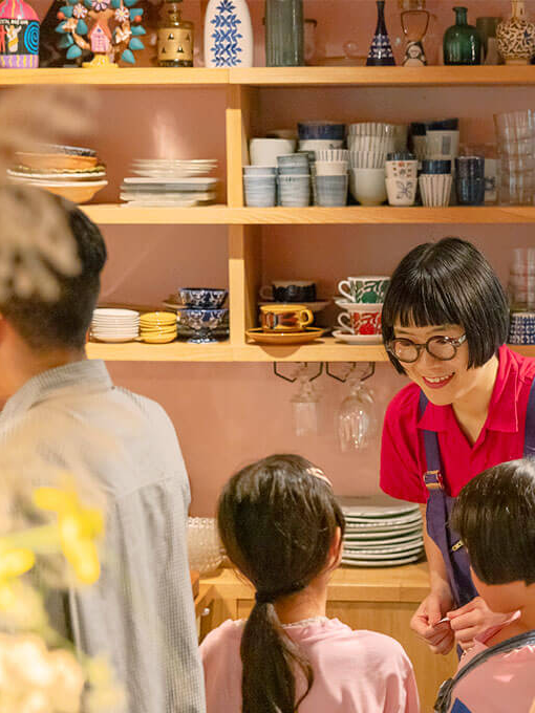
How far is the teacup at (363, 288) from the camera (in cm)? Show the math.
Endpoints: (337, 288), (387, 288)
Actual size: about 12.6 cm
Size in the image = 387 - 337 = 50 px
Focal length: about 1090 px
Depth = focal length * actual size / size in the image = 1090 * 12.6 / 50 = 274.7 cm
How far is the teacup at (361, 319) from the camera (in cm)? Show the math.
Endpoints: (336, 319), (381, 319)
Actual size: about 11.2 cm
Size in the image = 381 - 336 = 45 px
Depth = focal length * actual size / size in the image = 1090 * 11.2 / 45 = 271.3 cm
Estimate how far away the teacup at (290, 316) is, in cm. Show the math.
Endpoints: (259, 318), (314, 318)
Actual size: about 13.8 cm
Size in the image = 314 - 259 = 55 px
Depth = focal length * actual size / size in the image = 1090 * 13.8 / 55 = 273.5 cm
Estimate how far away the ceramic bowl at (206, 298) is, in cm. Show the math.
Endpoints: (178, 297), (227, 299)
Actual size: about 12.6 cm
Size in the image = sqrt((227 - 178)^2 + (299 - 297)^2) = 49 px
Depth = focal length * actual size / size in the image = 1090 * 12.6 / 49 = 280.3 cm
